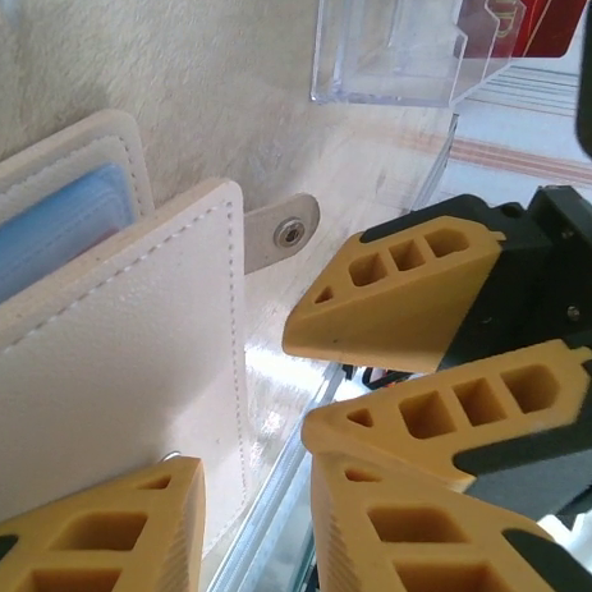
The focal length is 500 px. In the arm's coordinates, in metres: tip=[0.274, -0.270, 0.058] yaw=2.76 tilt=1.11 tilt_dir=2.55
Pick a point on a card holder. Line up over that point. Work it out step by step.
Card holder: pixel (108, 368)
Spot straight below the gripper: (186, 442)
Gap right in the image ≈ -0.012 m
Gap up in the image ≈ 0.031 m
Image right, in the arm's axes = (cos(yaw), sin(yaw)) = (cos(2.76), sin(2.76)) = (-0.928, 0.372)
Image up, in the arm's axes = (-sin(yaw), cos(yaw)) = (-0.372, -0.928)
Move = gap right · image right + gap up · image up = -0.012 · (-0.928, 0.372) + 0.031 · (-0.372, -0.928) = (0.000, -0.033) m
Target = tip + move = (0.274, -0.270) + (0.000, -0.033) = (0.274, -0.303) m
Length of the move = √(0.000² + (-0.033)²) = 0.033 m
Lined up before the move (within 0.02 m)? 0.033 ≥ 0.02, so no
